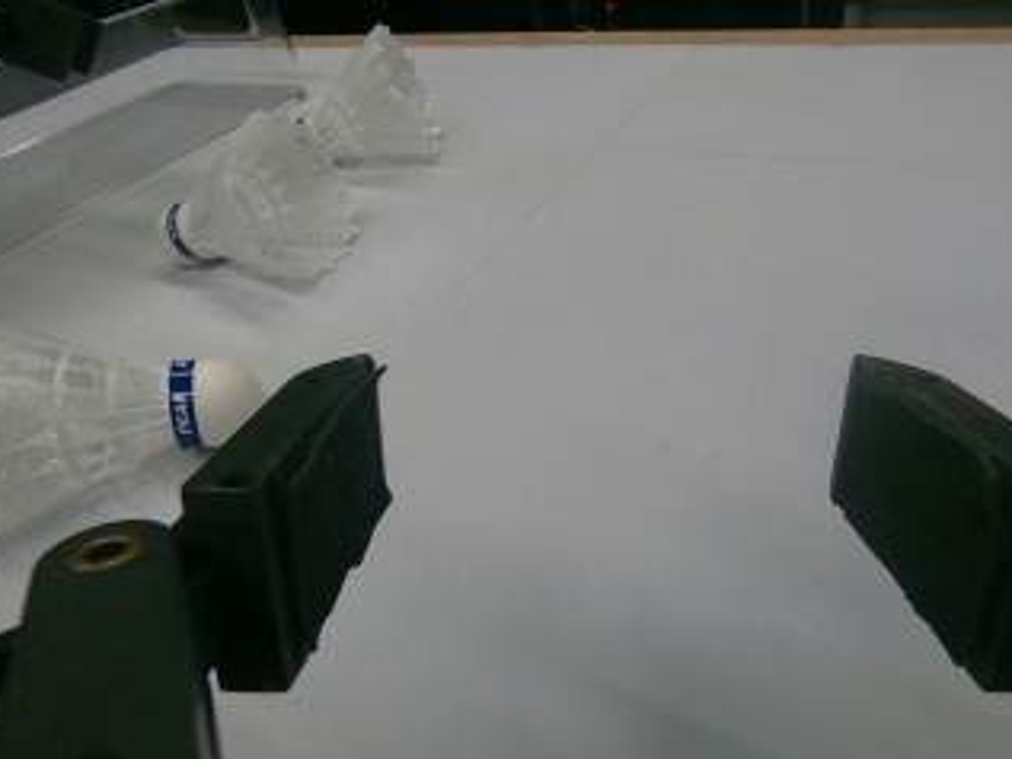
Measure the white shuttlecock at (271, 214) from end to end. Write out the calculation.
Real size ≈ 6.0 cm
Opposite edges: (233, 260), (327, 148)
Size in the image = sqrt((327 - 233)^2 + (260 - 148)^2) = 146 px
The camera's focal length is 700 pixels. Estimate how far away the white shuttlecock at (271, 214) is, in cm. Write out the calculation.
Distance = focal length * real size / size in the image = 700 * 6.0 / 146 = 28.8 cm
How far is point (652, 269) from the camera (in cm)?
24.4
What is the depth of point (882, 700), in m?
0.125
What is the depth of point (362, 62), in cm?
32.9
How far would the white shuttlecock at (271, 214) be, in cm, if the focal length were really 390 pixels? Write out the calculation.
Distance = focal length * real size / size in the image = 390 * 6.0 / 146 = 16.0 cm
